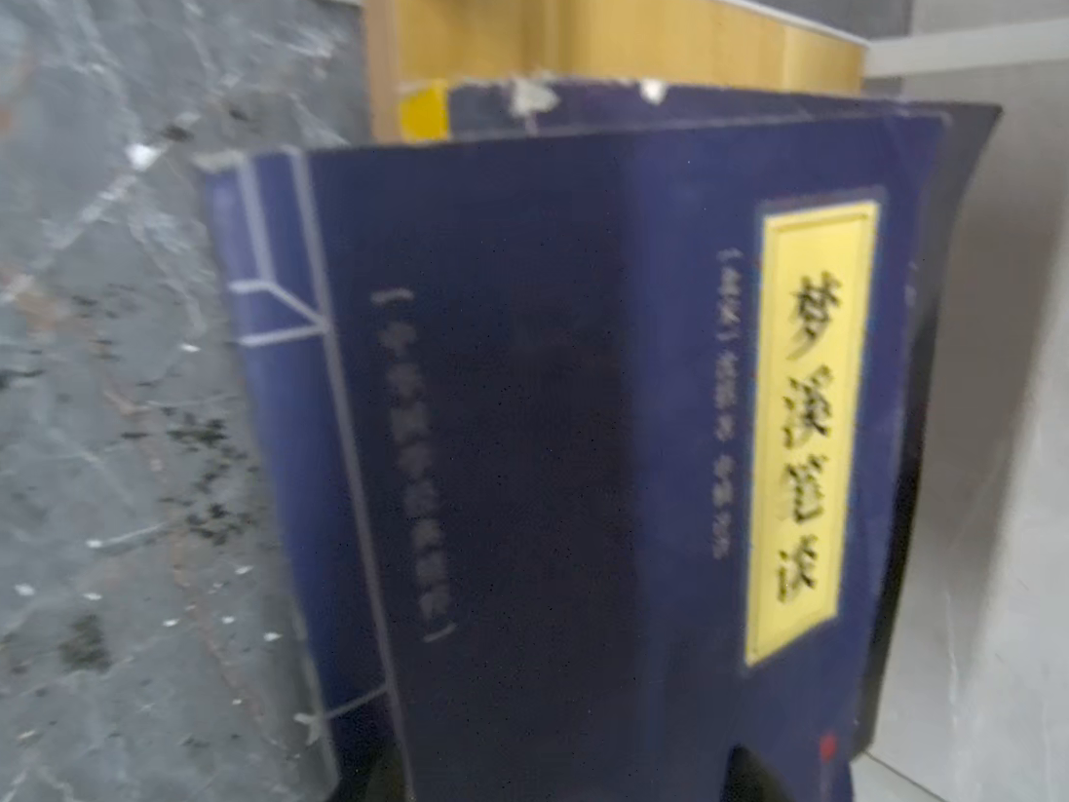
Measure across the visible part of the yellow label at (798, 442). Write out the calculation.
Actual size ≈ 9.2 cm
Opposite edges: (776, 653), (823, 207)
Apparent size = √((823 - 776)² + (653 - 207)²) = 448 px
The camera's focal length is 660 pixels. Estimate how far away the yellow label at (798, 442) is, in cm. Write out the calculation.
Distance from the camera = focal length · actual size / apparent size = 660 · 9.2 / 448 = 13.6 cm
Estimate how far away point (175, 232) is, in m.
0.132
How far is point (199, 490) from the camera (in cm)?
14.6
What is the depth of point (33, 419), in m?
0.123
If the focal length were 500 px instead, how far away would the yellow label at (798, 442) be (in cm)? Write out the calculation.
Distance from the camera = focal length · actual size / apparent size = 500 · 9.2 / 448 = 10.3 cm
